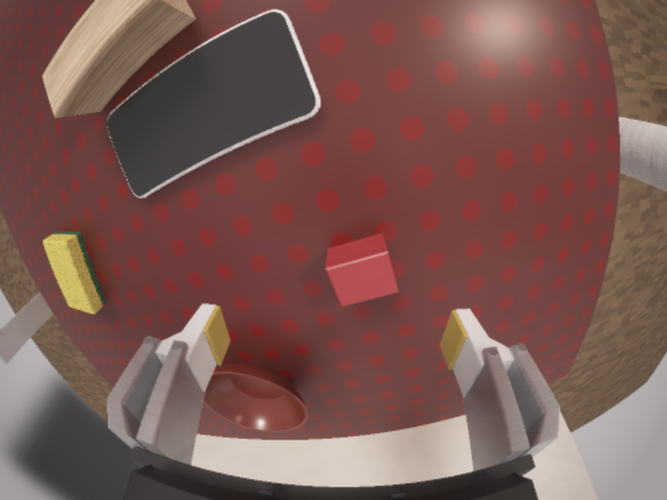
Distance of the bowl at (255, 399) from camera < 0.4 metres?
Yes
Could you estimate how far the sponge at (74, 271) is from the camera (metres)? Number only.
0.19
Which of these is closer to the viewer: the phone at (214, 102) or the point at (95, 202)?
phone at (214, 102)
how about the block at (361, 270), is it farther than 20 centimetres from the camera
No
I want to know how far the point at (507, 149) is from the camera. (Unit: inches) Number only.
6
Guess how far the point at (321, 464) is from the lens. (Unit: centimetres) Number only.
37
